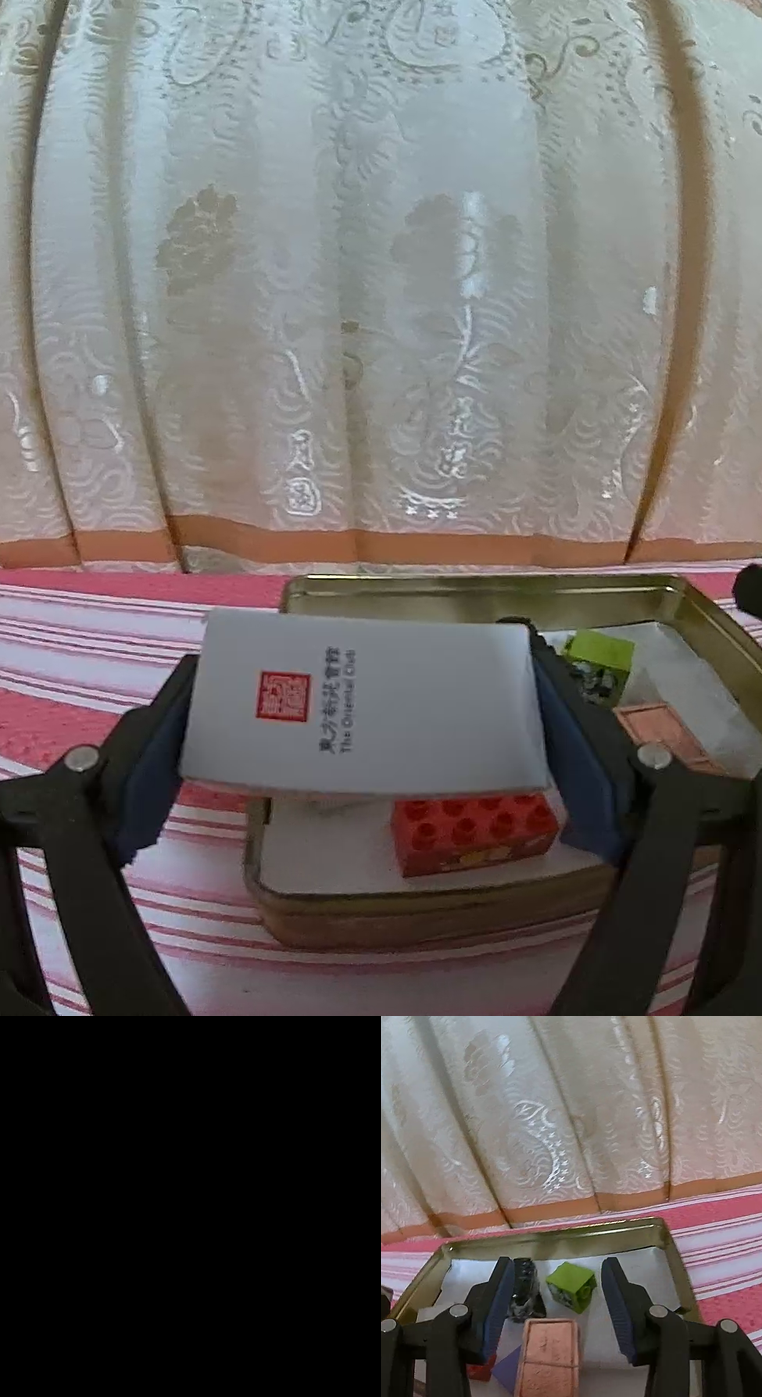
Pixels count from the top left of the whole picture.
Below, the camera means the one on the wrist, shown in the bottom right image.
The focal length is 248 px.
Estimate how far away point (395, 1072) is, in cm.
28.7
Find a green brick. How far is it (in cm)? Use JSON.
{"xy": [572, 1285], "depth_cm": 21.9}
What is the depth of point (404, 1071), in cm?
28.4
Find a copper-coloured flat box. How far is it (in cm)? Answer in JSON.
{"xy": [550, 1361], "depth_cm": 14.6}
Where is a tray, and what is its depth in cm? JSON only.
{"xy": [670, 1240], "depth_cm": 22.0}
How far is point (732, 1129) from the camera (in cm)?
29.1
